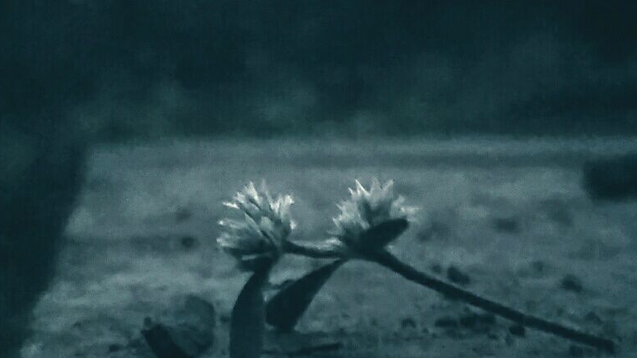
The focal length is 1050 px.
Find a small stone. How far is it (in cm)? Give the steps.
Location: (181, 331)
Edge pixels: (154, 353), (213, 306)
Size in the image = sqrt((213 - 154)^2 + (353 - 306)^2) = 75 px
Actual size ≈ 1.2 cm
Distance = focal length * actual size / size in the image = 1050 * 1.2 / 75 = 16.8 cm
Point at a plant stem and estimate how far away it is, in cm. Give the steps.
Location: (487, 304)
Edge pixels: (371, 258), (614, 352)
Size in the image = sqrt((614 - 371)^2 + (352 - 258)^2) = 261 px
Actual size ≈ 3.9 cm
Distance = focal length * actual size / size in the image = 1050 * 3.9 / 261 = 15.7 cm
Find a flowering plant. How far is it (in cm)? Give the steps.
Location: (344, 246)
Edge pixels: (218, 243), (614, 344)
Size in the image = sqrt((614 - 218)^2 + (344 - 243)^2) = 409 px
Actual size ≈ 6.0 cm
Distance = focal length * actual size / size in the image = 1050 * 6.0 / 409 = 15.4 cm
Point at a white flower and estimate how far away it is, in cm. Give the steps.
Location: (256, 227)
Edge pixels: (243, 268), (265, 183)
Size in the image = sqrt((265 - 243)^2 + (268 - 183)^2) = 88 px
Actual size ≈ 1.3 cm
Distance = focal length * actual size / size in the image = 1050 * 1.3 / 88 = 15.5 cm
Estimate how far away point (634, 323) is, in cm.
16.7
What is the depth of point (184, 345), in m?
0.16
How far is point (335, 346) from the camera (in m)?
0.16
